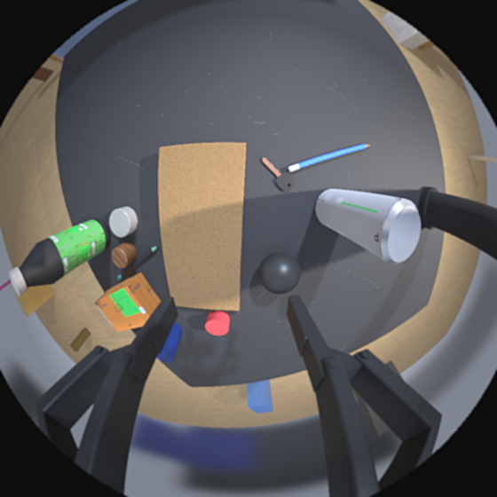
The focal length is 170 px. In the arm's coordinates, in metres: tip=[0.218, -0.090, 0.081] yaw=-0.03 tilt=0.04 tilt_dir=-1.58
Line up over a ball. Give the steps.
Ball: at (280, 272)
Going straight down, the gripper lands at: (236, 244)
Gap right in the picture ~ 0.049 m
Gap up in the picture ~ -0.026 m
Picture right, in the arm's axes = (cos(yaw), sin(yaw)) = (cos(-0.03), sin(-0.03)) = (1.000, -0.030)
Picture up, in the arm's axes = (-sin(yaw), cos(yaw)) = (0.030, 1.000)
Move = gap right * picture right + gap up * picture up = 0.049 * (1.000, -0.030) + (-0.026) * (0.030, 1.000) = (0.048, -0.027) m
Target = tip + move = (0.218, -0.090) + (0.048, -0.027) = (0.266, -0.117) m
Length of the move = sqrt(0.048**2 + (-0.027)**2) = 0.055 m
Lined up to begin with (within 0.02 m)? 0.055 >= 0.02, so no
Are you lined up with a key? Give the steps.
Key: at (281, 177)
Going straight down, the gripper lands at: (236, 244)
Gap right in the picture ~ 0.058 m
Gap up in the picture ~ 0.080 m
Picture right, in the arm's axes = (cos(yaw), sin(yaw)) = (cos(-0.03), sin(-0.03)) = (1.000, -0.030)
Picture up, in the arm's axes = (-sin(yaw), cos(yaw)) = (0.030, 1.000)
Move = gap right * picture right + gap up * picture up = 0.058 * (1.000, -0.030) + 0.080 * (0.030, 1.000) = (0.060, 0.078) m
Target = tip + move = (0.218, -0.090) + (0.060, 0.078) = (0.278, -0.012) m
Length of the move = sqrt(0.060**2 + 0.078**2) = 0.098 m
Lined up (within 0.02 m)? 0.098 >= 0.02, so no
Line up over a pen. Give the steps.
Pen: at (137, 262)
Going straight down, the gripper lands at: (236, 244)
Gap right in the picture ~ -0.159 m
Gap up in the picture ~ -0.029 m
Picture right, in the arm's axes = (cos(yaw), sin(yaw)) = (cos(-0.03), sin(-0.03)) = (1.000, -0.030)
Picture up, in the arm's axes = (-sin(yaw), cos(yaw)) = (0.030, 1.000)
Move = gap right * picture right + gap up * picture up = -0.159 * (1.000, -0.030) + (-0.029) * (0.030, 1.000) = (-0.160, -0.024) m
Target = tip + move = (0.218, -0.090) + (-0.160, -0.024) = (0.058, -0.114) m
Length of the move = sqrt((-0.160)**2 + (-0.024)**2) = 0.162 m
Lined up to begin with (within 0.02 m)? 0.162 >= 0.02, so no
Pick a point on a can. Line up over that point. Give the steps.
Can: at (372, 222)
Going straight down, the gripper lands at: (236, 244)
Gap right in the picture ~ 0.106 m
Gap up in the picture ~ 0.047 m
Picture right, in the arm's axes = (cos(yaw), sin(yaw)) = (cos(-0.03), sin(-0.03)) = (1.000, -0.030)
Picture up, in the arm's axes = (-sin(yaw), cos(yaw)) = (0.030, 1.000)
Move = gap right * picture right + gap up * picture up = 0.106 * (1.000, -0.030) + 0.047 * (0.030, 1.000) = (0.107, 0.044) m
Target = tip + move = (0.218, -0.090) + (0.107, 0.044) = (0.325, -0.046) m
Length of the move = sqrt(0.107**2 + 0.044**2) = 0.116 m
Lined up to begin with (within 0.02 m)? 0.116 >= 0.02, so no
